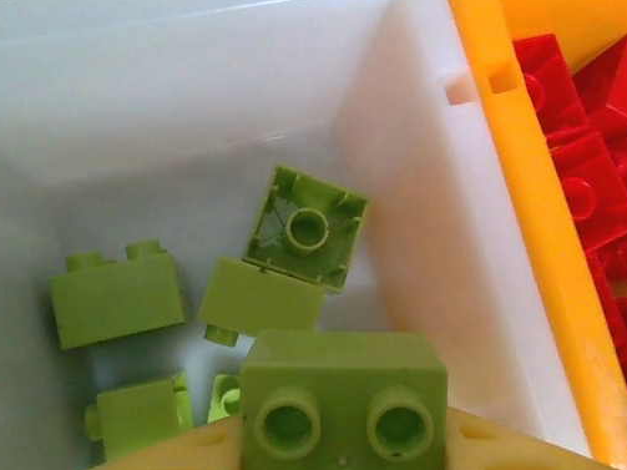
[request] What sign is the white bin at pixel (104, 119)'s horizontal offset from centre if leftward counts as positive, positive or negative?
[reply] Positive
[request] To keep clear of the red lego at pixel (623, 85), which way should the gripper head, right or left, from the camera's view?
[reply] Left
[request] Would a line sliding down from the top of the photo reach the red lego at pixel (623, 85) before the green brick at pixel (344, 450)?
[reply] Yes
[request] Where would you grab the red lego at pixel (623, 85), its right or left side, to pull it in toward the middle of the image?
[reply] Left
[request] If the red lego at pixel (623, 85) and the green brick at pixel (344, 450) swapped places, would the red lego at pixel (623, 85) look bigger to the camera afterward?
[reply] Yes
[request] After exchanging the two side halves of this picture, would the left half contain the part of the white bin at pixel (104, 119)?
[reply] No
